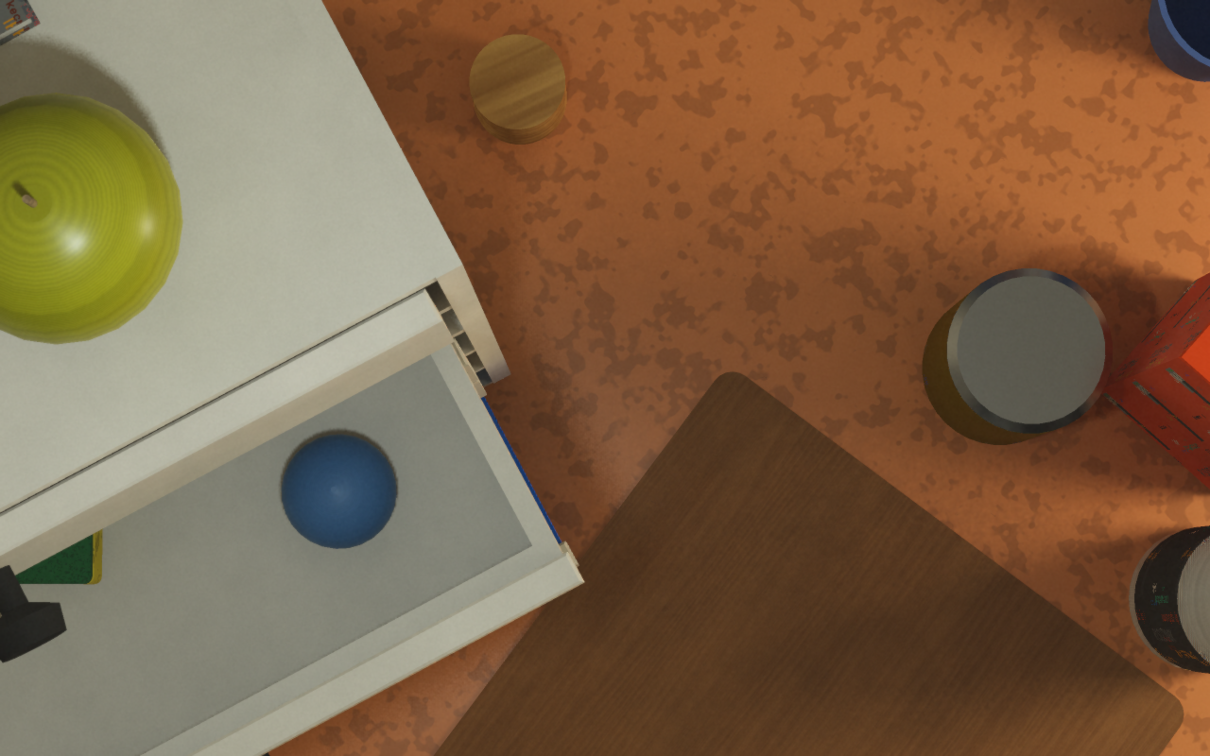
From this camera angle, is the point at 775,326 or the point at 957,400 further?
the point at 775,326

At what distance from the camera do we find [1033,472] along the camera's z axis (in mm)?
1389

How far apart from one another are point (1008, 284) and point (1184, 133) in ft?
0.566

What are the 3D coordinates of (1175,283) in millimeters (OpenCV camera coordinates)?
(276, -46, 1396)

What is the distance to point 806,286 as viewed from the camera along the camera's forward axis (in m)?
1.396

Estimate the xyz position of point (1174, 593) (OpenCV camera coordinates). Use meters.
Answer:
(0.251, 0.095, 1.274)

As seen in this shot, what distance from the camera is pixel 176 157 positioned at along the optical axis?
3.038 ft

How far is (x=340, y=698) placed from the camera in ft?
3.334

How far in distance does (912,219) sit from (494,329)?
209mm

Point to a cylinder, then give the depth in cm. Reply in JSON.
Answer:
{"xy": [518, 89], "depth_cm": 135.6}

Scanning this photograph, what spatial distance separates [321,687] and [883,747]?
17.13 inches

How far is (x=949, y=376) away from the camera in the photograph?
1.292 meters

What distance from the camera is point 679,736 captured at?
1379mm

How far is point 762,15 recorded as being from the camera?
1.406m

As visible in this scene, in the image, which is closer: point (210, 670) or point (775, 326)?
point (210, 670)

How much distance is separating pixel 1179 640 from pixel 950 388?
0.151m

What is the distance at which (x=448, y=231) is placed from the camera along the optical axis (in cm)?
139.8

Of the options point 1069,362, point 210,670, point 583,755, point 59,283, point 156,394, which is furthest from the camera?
point 583,755
